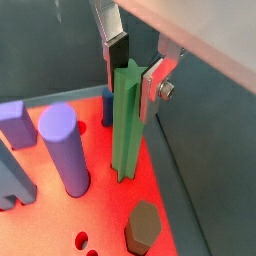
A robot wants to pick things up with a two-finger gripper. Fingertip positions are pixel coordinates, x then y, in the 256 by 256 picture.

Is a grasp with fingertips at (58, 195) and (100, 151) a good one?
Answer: No

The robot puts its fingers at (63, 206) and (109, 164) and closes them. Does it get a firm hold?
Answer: No

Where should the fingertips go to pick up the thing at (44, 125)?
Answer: [[37, 160], [90, 132]]

